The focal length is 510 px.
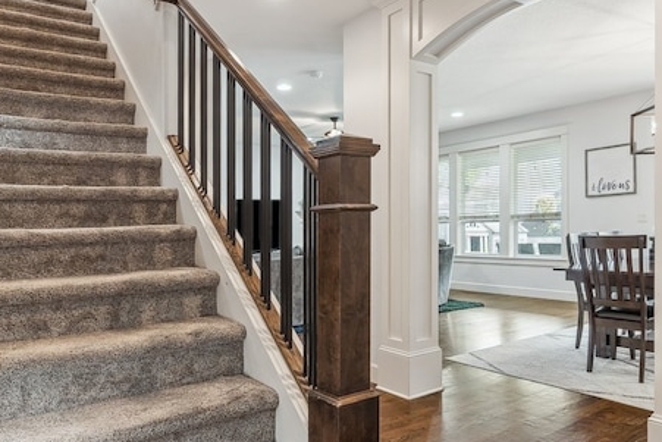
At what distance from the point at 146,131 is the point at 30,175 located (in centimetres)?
68

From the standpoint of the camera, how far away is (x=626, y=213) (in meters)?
6.45

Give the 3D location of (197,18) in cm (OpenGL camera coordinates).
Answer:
(-59, 90, -231)

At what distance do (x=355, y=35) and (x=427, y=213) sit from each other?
4.76 ft

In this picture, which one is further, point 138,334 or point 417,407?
point 417,407

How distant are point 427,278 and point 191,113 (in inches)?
69.7

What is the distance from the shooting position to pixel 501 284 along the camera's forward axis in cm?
796

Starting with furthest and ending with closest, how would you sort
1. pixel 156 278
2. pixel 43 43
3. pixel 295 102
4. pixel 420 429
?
pixel 295 102
pixel 43 43
pixel 420 429
pixel 156 278

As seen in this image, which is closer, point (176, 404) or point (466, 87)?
point (176, 404)

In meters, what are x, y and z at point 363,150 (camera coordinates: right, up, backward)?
(0.09, 0.19, -1.44)

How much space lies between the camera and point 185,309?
1910 millimetres

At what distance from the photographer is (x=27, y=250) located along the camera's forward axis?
1.81 m

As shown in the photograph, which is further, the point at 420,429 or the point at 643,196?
the point at 643,196

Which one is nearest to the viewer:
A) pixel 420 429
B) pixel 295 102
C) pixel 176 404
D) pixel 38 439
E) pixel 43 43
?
pixel 38 439

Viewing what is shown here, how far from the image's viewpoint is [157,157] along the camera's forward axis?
254cm

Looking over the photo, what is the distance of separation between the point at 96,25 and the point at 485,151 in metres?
6.06

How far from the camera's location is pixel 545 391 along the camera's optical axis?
3194 mm

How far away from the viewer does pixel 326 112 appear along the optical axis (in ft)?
24.4

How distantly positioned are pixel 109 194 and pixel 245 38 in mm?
2619

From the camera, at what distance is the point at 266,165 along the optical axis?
1.77 m

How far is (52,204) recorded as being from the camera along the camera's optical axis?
206cm

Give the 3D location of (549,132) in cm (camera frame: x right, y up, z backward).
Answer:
(308, 123, -727)

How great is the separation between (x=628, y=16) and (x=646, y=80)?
7.46ft
